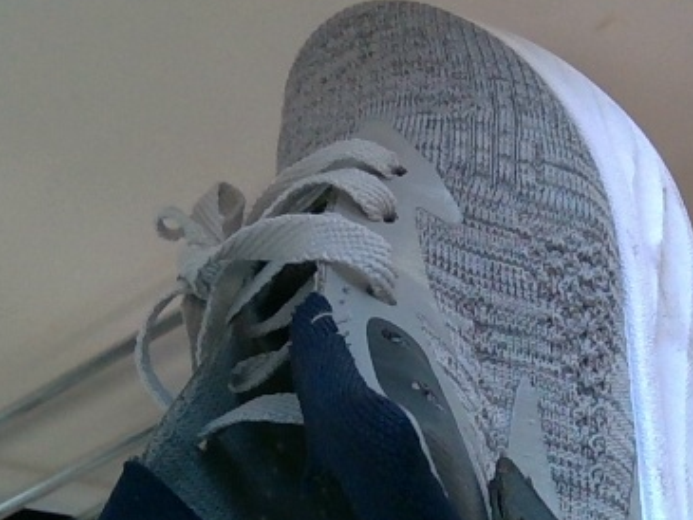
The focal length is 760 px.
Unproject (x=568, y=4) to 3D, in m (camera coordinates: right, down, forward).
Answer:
(0.110, -0.126, 0.374)

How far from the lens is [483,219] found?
0.441ft

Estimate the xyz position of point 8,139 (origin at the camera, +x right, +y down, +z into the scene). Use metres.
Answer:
(-0.153, -0.054, 0.363)

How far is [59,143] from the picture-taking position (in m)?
0.370

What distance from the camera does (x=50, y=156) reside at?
0.375 meters

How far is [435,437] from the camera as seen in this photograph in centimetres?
8.6

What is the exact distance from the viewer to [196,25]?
0.338 meters

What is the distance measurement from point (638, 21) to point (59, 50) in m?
0.281

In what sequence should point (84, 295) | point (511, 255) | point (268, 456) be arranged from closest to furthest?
point (268, 456), point (511, 255), point (84, 295)

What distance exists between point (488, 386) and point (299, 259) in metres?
0.035

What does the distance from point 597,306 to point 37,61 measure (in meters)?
0.285

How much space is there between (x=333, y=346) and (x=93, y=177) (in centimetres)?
32.7

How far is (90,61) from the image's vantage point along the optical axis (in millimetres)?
341

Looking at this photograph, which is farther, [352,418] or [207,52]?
[207,52]

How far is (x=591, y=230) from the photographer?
13.6 cm

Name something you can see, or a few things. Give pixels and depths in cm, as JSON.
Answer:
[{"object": "sneaker", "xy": [530, 213], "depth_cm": 13.6}]

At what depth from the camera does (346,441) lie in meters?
0.079

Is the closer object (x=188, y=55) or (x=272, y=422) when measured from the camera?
(x=272, y=422)
